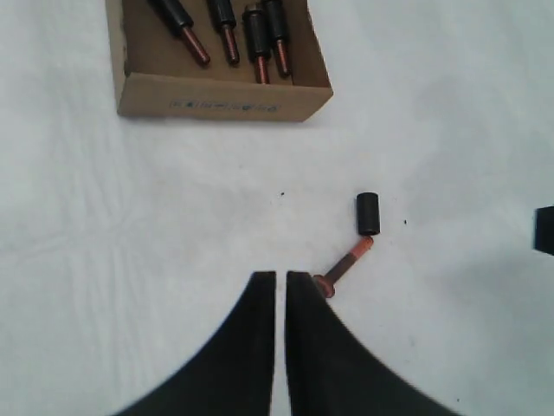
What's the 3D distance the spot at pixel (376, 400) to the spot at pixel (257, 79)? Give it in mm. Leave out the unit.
334
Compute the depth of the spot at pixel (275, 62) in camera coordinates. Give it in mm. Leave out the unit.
387
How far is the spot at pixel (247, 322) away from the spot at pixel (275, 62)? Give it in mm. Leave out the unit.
331
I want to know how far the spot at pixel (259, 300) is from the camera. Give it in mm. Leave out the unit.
97
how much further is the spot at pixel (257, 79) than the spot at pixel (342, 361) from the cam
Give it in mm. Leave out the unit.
296
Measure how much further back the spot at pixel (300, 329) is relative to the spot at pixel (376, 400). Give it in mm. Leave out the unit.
24
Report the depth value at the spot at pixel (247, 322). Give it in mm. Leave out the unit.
87
